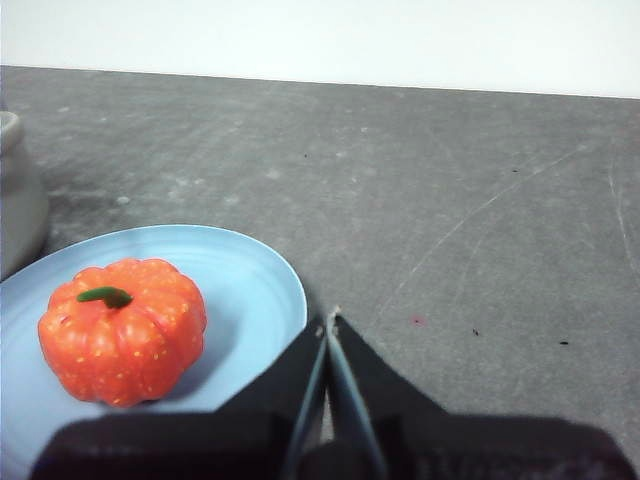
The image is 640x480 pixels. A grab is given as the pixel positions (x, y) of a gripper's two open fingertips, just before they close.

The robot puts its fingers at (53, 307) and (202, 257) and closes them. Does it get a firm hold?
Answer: No

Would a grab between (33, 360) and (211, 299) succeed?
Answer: Yes

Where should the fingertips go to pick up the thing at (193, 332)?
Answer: [[33, 363], [210, 296]]

